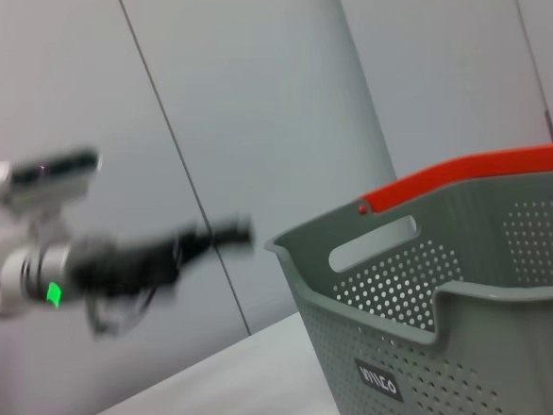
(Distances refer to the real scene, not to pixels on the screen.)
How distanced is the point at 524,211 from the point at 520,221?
12 mm

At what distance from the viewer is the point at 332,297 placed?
0.595 metres

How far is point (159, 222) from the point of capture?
88.3 cm

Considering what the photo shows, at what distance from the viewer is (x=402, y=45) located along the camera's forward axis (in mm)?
789

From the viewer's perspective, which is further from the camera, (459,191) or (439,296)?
(459,191)

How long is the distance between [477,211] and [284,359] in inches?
12.71

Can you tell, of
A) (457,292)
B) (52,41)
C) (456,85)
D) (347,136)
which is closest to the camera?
(457,292)

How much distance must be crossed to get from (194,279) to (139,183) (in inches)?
6.87

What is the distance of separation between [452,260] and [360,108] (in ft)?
1.357

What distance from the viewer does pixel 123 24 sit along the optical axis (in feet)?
2.781

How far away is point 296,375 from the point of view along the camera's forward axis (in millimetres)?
706

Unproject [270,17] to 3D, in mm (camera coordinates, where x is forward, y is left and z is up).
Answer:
(916, 10, 303)

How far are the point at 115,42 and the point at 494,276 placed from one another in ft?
2.005

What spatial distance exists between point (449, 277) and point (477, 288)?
0.381 meters

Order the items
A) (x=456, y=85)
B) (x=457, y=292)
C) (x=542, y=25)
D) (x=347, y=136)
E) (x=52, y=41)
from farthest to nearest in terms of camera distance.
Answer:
(x=347, y=136), (x=52, y=41), (x=456, y=85), (x=542, y=25), (x=457, y=292)

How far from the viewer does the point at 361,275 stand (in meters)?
0.611

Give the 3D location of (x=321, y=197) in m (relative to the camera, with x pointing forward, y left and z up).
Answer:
(0.968, -0.076, 0.017)

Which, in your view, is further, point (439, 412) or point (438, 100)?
point (438, 100)

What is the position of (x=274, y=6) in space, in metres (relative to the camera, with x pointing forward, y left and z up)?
(0.916, 0.004, 0.321)

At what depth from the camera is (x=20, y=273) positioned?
1.741 feet

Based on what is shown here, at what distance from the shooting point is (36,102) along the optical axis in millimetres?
817

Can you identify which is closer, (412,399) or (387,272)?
(412,399)

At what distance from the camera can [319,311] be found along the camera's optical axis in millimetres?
466
